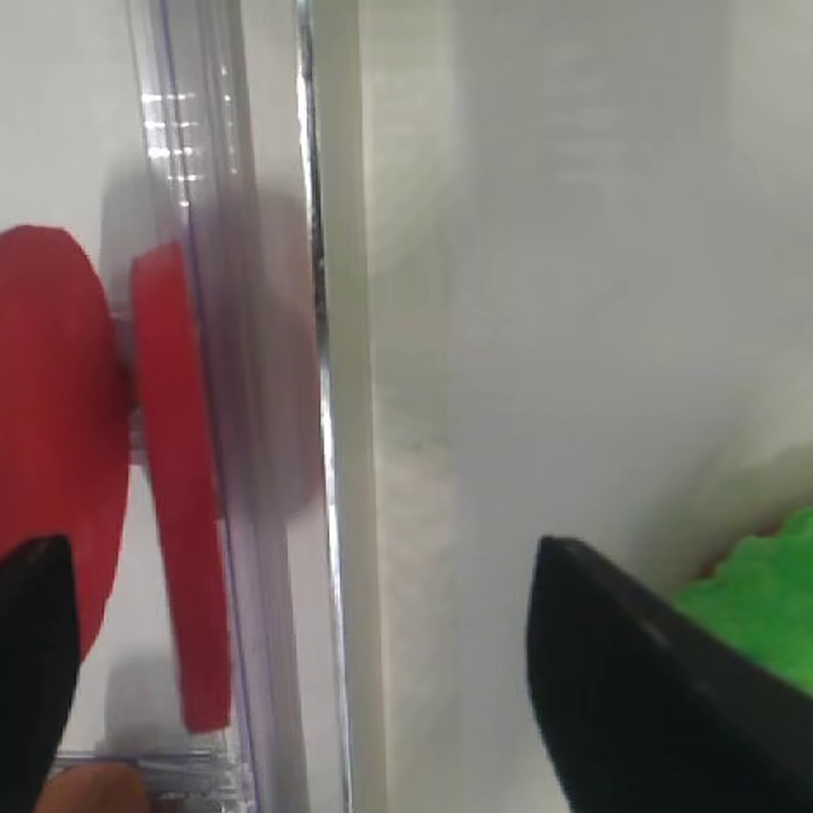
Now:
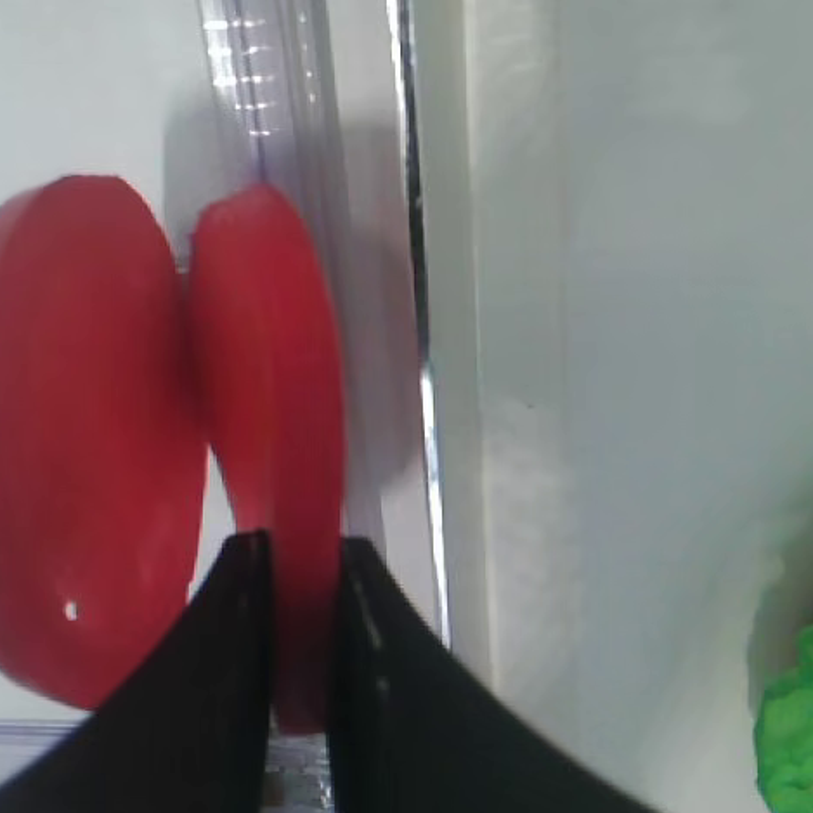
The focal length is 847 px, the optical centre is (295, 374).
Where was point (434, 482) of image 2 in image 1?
[332, 507]
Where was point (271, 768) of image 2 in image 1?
[175, 795]
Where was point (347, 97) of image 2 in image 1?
[264, 173]
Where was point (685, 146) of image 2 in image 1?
[539, 228]
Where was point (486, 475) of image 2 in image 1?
[378, 506]
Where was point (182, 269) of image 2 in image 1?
[115, 314]
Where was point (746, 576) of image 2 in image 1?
hidden
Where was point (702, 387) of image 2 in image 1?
[558, 429]
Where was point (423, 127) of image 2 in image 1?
[327, 201]
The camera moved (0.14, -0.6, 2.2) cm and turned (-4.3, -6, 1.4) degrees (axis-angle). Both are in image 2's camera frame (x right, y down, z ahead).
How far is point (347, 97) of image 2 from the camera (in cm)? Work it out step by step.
Same point in image 1: (264, 173)
Lens distortion: small
Without the rotation = (264, 173) rotated by (4.3, 6, -1.4) degrees = (347, 104)
Shift in y = 104 − 97 = 7 px, too small to triangulate
Estimated depth ≈ 15.1 cm
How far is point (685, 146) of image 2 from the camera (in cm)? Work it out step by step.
Same point in image 1: (539, 228)
Lens distortion: small
Without the rotation = (539, 228) rotated by (4.3, 6, -1.4) degrees = (639, 147)
Shift in x = 639 − 685 = -46 px
Pixels from centre = 639 − 295 = 344 px
Depth = (focal length × move right − pixels from centre × move ahead) ÷ shift = (847 × 0.14 − 344 × 2.2) ÷ (-46) = (118.58 − 756.8) ÷ (-46) = -638.22 ÷ (-46) = 13.9 cm
